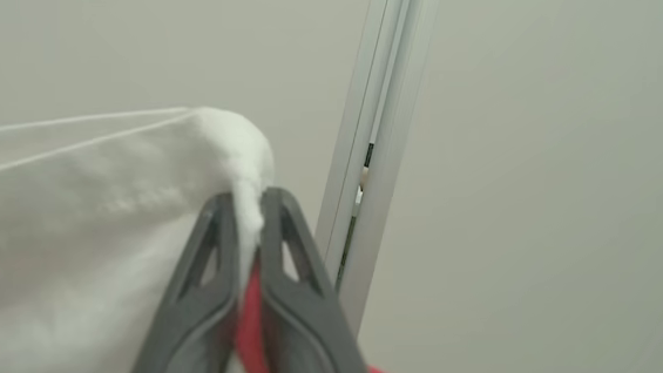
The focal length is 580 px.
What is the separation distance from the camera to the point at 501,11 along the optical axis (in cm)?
67.1

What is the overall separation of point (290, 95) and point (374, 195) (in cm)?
15.2

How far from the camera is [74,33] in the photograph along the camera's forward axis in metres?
0.715

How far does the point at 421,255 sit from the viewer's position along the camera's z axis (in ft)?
2.153

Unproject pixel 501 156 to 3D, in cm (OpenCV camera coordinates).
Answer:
(17.7, -3.2, 65.6)

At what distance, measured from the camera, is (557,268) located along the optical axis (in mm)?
639

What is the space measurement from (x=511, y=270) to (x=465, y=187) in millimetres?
97

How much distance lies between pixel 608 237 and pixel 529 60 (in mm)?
200

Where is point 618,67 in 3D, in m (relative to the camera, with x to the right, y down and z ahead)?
(0.295, -0.125, 0.651)

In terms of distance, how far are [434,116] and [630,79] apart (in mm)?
199

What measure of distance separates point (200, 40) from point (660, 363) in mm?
598

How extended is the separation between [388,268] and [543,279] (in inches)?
6.09

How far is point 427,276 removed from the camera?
2.143 feet

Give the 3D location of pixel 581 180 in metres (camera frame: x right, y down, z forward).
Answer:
(0.252, -0.007, 0.644)

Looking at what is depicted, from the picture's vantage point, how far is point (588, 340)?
0.630 m

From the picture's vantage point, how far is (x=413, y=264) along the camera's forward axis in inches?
25.83

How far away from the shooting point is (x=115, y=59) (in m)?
0.706

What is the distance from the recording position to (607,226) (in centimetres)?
63.7
